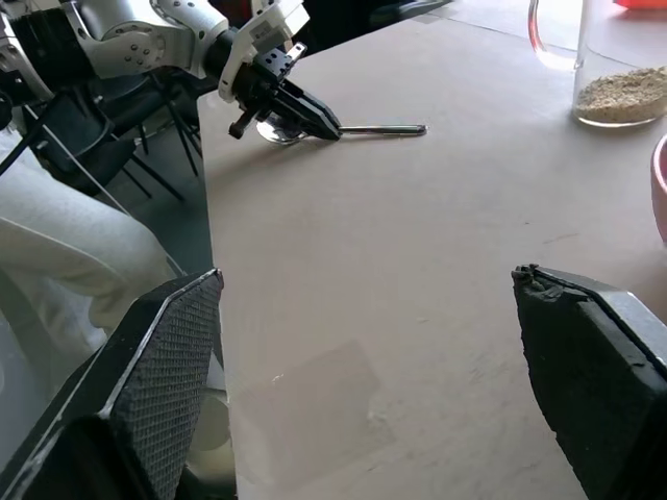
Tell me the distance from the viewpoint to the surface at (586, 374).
0.07 m
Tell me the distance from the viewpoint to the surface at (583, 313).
0.07 m
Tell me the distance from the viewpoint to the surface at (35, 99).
0.33 m
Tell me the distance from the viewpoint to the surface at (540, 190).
0.27 m
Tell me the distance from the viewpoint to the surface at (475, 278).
0.23 m
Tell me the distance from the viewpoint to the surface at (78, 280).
0.56 m
